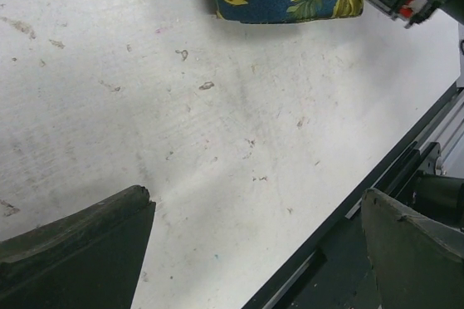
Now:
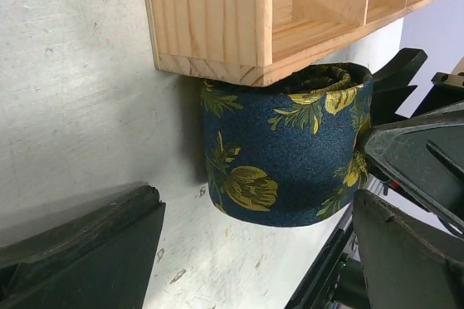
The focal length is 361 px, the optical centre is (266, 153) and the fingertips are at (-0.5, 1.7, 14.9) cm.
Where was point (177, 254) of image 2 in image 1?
[201, 63]
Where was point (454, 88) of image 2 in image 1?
out of view
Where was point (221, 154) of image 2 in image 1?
out of view
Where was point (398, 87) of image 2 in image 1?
out of view
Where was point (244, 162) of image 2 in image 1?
out of view
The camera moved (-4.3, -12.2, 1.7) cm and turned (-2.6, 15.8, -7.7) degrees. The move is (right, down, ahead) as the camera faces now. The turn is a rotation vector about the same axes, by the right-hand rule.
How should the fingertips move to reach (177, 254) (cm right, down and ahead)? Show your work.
In image 1: (201, 63)
Lens distortion: small
Corrected for the turn = (201, 63) rotated by (2.6, -15.8, 7.7) degrees = (104, 20)
Parallax in y = 20 - 254 = -234 px
Pixels from centre = 20 - 153 = -133 px
Depth = (focal length * move down - pixels from centre * move ahead) / parallax = (361 * (-12.2) - (-133) * 1.7) / (-234) = (-4404.2 - (-226.1)) / (-234) = -4178.1 / (-234) = 17.9 cm
Right of the camera = (x - centre x) * depth / focal length = (177 - 266) * 17.9 / 361 = -4.4 cm
Down from the camera = (y - centre y) * depth / focal length = (254 - 153) * 17.9 / 361 = 5.0 cm
Offset = (right, down, depth) - fingertips = (-4.4, 5.0, 17.9) - (-0.5, 1.7, 14.9) = (-3.9, 3.3, 3.0) cm
Would the fingertips close on that exact spot? no
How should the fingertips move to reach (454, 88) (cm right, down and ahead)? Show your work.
In image 1: out of view, so can't triangulate
Estimated depth ~ 25.0 cm
Right of the camera = (x - centre x) * depth / focal length = (454 - 266) * 25.0 / 361 = 13.0 cm
Down from the camera = (y - centre y) * depth / focal length = (88 - 153) * 25.0 / 361 = -4.5 cm
Offset = (right, down, depth) - fingertips = (13.0, -4.5, 25.0) - (-0.5, 1.7, 14.9) = (13.5, -6.2, 10.1) cm
Would the fingertips close on that exact spot? no
